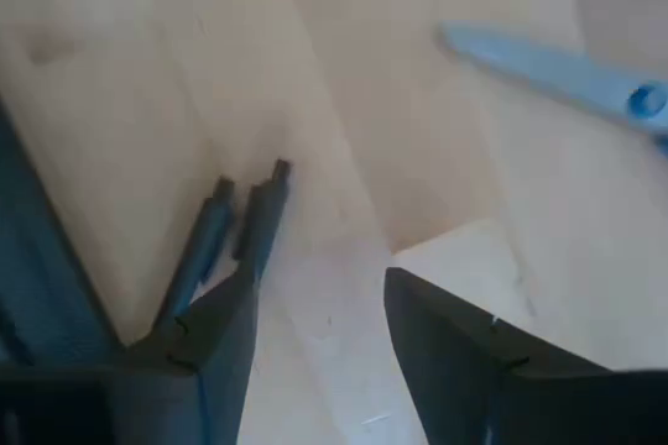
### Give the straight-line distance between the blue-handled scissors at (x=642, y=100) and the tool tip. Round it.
Close to 14 cm.

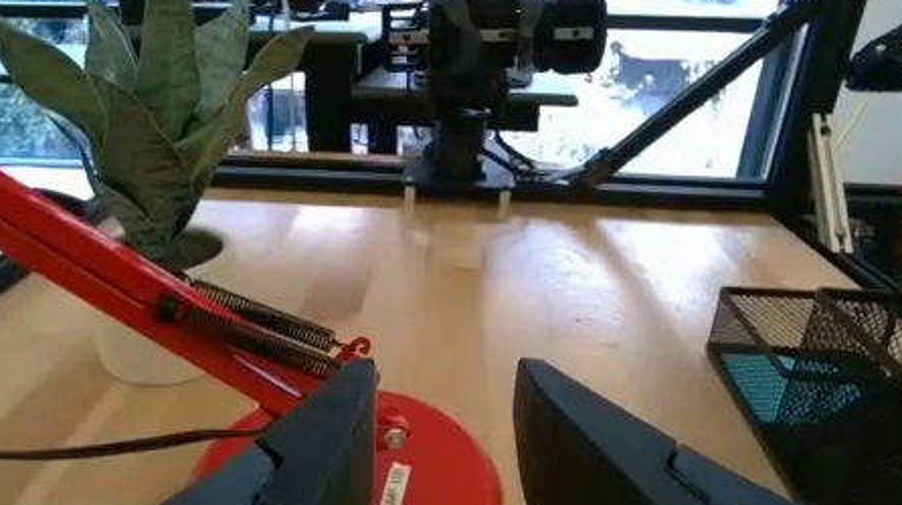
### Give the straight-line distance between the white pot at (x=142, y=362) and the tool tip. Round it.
Close to 34 cm.

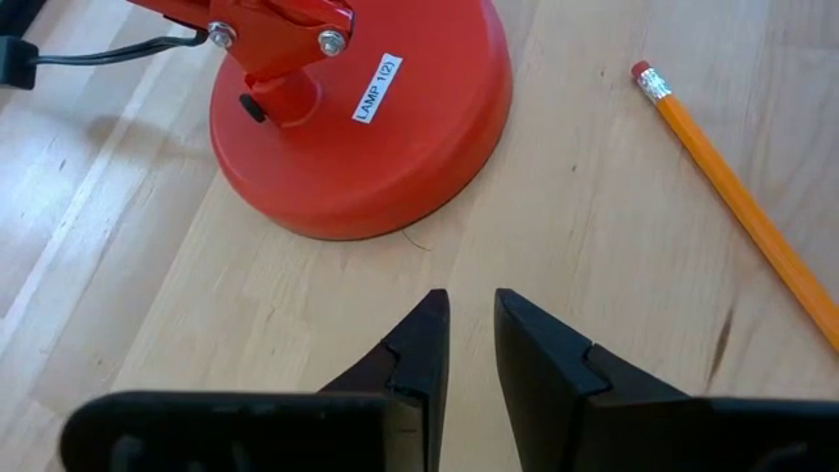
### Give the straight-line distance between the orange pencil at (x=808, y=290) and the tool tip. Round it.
Close to 12 cm.

